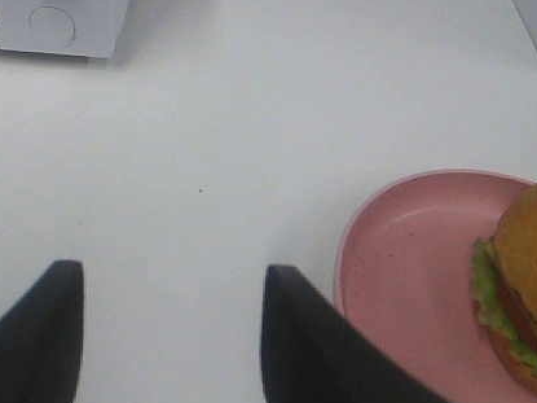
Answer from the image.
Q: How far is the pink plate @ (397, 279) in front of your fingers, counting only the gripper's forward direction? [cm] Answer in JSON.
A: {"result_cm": 23}
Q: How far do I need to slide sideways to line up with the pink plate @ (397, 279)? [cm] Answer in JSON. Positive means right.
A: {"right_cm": 13}
